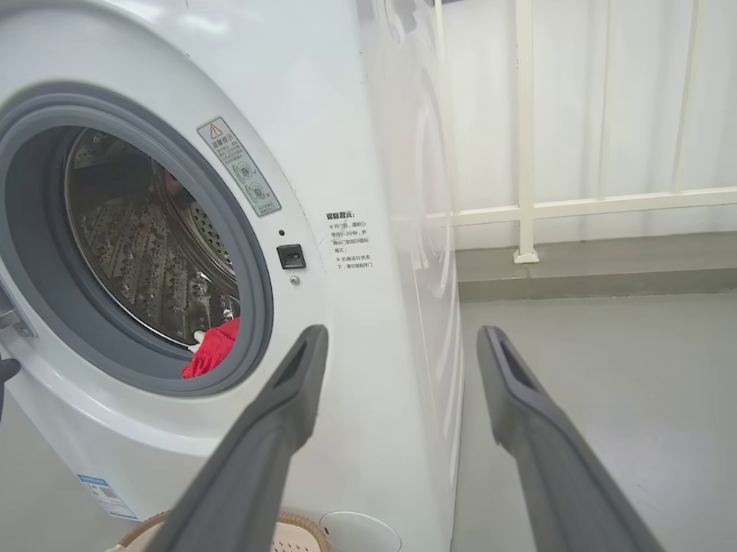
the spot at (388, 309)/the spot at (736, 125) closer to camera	The spot at (388, 309)
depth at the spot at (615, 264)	109.7 centimetres
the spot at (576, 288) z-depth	109.1 centimetres
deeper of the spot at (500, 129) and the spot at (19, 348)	The spot at (500, 129)
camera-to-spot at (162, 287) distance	74.5 centimetres
